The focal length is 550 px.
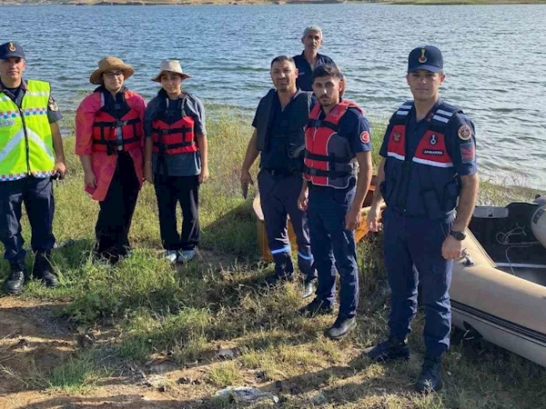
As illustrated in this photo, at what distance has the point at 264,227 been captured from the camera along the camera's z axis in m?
5.04

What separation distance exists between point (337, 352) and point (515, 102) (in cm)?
1207

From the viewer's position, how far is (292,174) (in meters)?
4.29

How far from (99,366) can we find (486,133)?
9.91m

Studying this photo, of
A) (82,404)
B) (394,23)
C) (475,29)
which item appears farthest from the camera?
(394,23)

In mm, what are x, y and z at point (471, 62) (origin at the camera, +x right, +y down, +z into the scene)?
(7336, -5264, 20588)

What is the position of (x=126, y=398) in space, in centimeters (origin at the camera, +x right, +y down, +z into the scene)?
(-90, 120, 335)

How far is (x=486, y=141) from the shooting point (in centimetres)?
1093

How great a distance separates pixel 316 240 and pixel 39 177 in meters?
2.28

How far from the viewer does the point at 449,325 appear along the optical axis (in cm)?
355

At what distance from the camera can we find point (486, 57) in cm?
2190

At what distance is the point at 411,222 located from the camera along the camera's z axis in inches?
133

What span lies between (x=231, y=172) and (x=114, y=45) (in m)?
21.7

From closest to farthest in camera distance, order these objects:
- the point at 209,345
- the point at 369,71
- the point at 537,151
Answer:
the point at 209,345
the point at 537,151
the point at 369,71

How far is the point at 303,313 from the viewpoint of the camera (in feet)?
14.2

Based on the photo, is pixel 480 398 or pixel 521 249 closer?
pixel 480 398

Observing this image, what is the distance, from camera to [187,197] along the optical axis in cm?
499

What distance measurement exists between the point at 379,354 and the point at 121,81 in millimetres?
2951

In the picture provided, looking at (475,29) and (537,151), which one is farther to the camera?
(475,29)

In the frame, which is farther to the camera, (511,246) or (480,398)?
(511,246)

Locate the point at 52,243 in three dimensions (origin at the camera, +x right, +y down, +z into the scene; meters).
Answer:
(-1.93, 0.34, 4.72)

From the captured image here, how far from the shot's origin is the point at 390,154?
3.42 meters

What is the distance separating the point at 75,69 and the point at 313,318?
17.3 metres
